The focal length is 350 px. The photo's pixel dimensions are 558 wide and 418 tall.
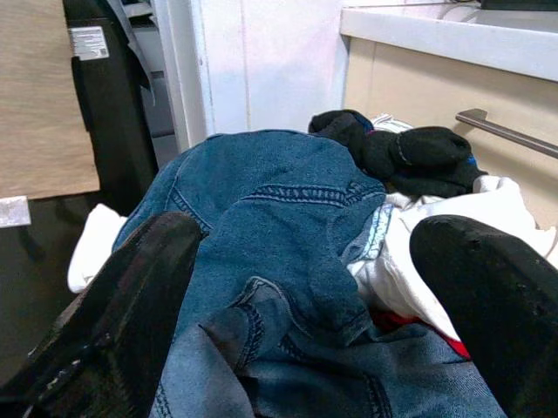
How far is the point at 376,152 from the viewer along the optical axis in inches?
8.52

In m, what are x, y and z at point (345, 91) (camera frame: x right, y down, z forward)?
(0.106, -0.180, 0.560)

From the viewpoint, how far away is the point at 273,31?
0.47 metres

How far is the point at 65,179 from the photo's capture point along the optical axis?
0.55 m

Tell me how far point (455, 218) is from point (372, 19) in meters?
0.43

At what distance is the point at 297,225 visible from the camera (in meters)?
0.18

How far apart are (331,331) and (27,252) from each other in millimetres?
607

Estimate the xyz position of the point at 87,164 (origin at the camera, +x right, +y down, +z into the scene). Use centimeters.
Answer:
(-30.1, -6.5, 55.5)

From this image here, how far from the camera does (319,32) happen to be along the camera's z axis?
19.71 inches

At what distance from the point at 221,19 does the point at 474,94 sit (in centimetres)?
30.2

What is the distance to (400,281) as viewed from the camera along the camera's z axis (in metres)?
0.16

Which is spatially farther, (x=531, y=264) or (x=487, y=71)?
(x=487, y=71)

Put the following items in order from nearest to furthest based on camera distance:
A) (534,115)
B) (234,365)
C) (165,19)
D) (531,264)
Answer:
(531,264)
(234,365)
(534,115)
(165,19)

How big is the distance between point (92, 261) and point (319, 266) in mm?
174

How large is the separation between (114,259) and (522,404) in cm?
8.6

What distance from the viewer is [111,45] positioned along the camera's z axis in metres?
0.51

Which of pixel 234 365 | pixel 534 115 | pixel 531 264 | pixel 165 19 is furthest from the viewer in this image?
pixel 165 19

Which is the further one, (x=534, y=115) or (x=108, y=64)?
(x=108, y=64)

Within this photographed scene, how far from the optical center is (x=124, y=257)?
0.235 ft

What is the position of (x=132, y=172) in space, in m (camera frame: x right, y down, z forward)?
(-0.248, -0.055, 0.601)

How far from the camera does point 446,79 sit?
1.243ft

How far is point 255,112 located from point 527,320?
19.59 inches

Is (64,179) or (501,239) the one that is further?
(64,179)
